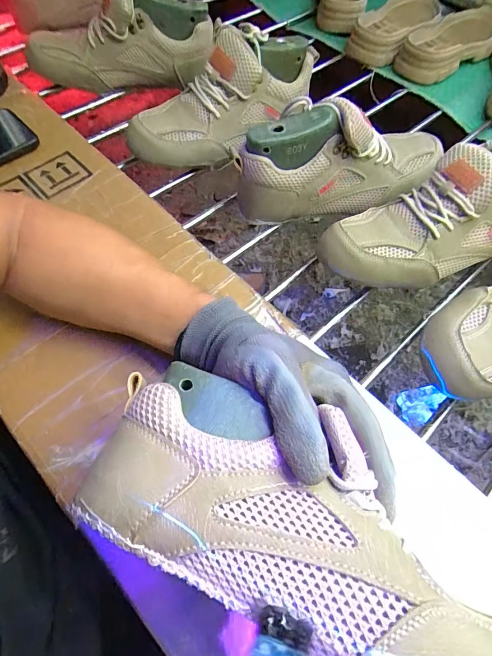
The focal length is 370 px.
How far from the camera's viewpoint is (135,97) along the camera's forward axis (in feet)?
1.935

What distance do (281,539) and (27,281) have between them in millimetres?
259

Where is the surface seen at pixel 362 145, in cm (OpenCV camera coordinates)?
(12.7, -19.8, 39.8)

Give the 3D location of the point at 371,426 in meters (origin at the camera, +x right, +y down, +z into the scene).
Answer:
(0.078, 0.061, 0.228)

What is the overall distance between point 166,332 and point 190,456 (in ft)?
0.396

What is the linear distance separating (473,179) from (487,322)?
14.0 cm

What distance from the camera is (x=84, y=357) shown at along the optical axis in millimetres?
324

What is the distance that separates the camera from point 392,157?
440 millimetres

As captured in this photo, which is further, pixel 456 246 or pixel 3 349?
pixel 456 246

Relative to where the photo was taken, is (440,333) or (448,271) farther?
(448,271)

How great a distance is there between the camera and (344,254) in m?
0.376

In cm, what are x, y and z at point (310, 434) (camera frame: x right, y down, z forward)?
(3.3, 5.5, 19.1)

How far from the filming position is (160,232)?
39.7 cm

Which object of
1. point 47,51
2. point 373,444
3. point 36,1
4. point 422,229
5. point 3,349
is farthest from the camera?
point 36,1

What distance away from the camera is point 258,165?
1.302 feet

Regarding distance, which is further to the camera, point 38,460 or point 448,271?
point 448,271

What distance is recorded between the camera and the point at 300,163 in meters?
0.410

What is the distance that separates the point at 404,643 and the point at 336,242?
1.032 ft

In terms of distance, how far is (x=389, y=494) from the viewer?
21.4 centimetres

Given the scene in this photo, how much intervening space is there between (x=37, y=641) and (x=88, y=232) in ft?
1.022

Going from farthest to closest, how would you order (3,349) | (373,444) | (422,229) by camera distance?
(422,229) > (3,349) > (373,444)

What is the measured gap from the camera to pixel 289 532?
182mm

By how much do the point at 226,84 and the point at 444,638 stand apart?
0.541 metres
